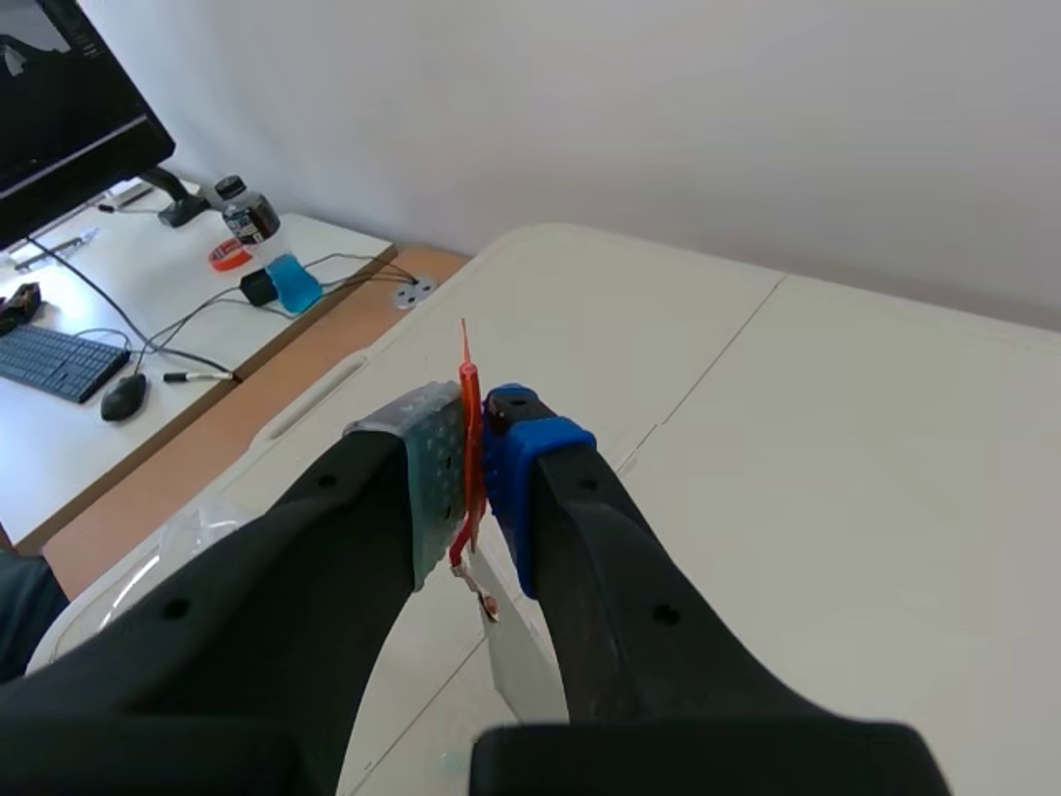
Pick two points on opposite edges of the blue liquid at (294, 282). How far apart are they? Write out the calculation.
Physical size ≈ 9.0 cm
Edge pixels: (281, 256), (307, 307)
Apparent size = √((307 − 281)² + (307 − 256)²) = 57 px
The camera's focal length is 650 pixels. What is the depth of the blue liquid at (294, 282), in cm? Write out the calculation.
Distance = focal length × physical size / apparent size = 650 × 9.0 / 57 = 102.6 cm
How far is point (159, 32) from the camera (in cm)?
119.9
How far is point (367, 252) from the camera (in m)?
1.136
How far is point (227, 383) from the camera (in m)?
0.982
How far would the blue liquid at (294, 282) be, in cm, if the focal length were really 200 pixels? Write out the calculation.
Distance = focal length × physical size / apparent size = 200 × 9.0 / 57 = 31.6 cm
